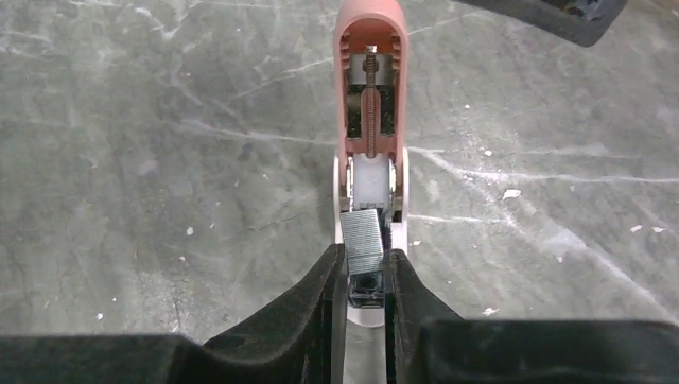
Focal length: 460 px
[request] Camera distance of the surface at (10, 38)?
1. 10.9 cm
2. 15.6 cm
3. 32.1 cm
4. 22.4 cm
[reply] 4
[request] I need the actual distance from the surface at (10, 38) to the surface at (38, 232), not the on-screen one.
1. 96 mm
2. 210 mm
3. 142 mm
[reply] 1
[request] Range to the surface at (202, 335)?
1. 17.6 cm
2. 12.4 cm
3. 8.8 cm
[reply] 1
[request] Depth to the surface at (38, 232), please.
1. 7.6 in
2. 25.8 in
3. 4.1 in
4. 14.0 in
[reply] 1
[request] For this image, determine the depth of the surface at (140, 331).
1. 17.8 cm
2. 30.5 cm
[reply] 1
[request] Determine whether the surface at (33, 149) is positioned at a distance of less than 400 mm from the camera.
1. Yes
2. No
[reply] 1
